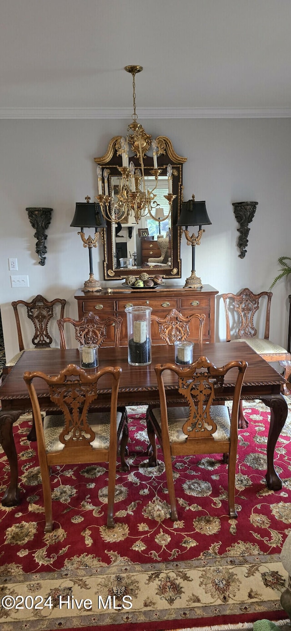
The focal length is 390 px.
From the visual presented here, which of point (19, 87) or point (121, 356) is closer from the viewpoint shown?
point (121, 356)

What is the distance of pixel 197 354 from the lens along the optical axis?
2.65 m

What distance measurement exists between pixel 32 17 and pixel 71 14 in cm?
21

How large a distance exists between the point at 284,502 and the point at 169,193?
1983mm

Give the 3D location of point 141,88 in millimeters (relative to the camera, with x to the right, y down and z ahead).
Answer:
(-35, -1860, 3203)

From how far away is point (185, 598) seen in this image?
1.69m

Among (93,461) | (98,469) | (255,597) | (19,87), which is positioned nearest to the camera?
(255,597)

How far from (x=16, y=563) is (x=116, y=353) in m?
1.32

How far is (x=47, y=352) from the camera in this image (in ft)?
9.32

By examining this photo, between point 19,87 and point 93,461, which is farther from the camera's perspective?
point 19,87

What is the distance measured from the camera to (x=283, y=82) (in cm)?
321

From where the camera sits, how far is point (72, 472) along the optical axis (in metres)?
2.62

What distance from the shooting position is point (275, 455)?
2750 millimetres

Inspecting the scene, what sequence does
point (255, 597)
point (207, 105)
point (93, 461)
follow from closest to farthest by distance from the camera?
point (255, 597)
point (93, 461)
point (207, 105)

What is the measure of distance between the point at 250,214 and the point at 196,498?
9.35 ft

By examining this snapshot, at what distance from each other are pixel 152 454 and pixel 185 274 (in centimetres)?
212

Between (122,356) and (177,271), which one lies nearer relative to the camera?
(122,356)

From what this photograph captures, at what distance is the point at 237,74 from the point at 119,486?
3073mm

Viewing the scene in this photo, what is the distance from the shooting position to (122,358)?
2.61 meters

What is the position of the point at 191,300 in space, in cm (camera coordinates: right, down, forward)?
(45, -15, 383)

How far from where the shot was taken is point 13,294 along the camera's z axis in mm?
4113

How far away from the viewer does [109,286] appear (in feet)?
13.5

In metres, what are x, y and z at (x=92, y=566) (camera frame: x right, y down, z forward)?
(-0.25, 1.19, 1.87)
